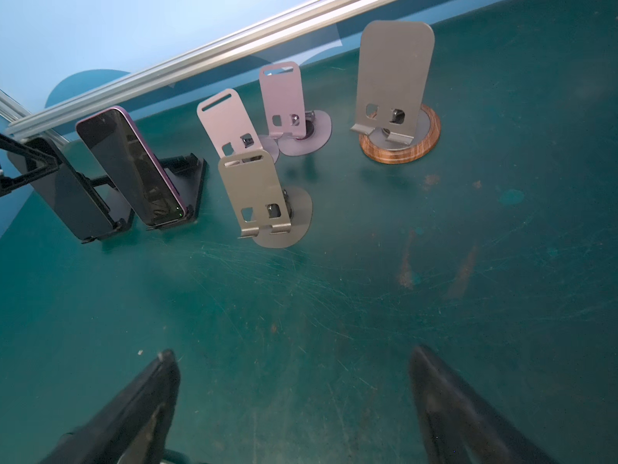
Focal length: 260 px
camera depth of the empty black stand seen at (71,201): 0.347 m.
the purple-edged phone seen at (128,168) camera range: 0.304 m.
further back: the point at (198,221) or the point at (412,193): The point at (198,221).
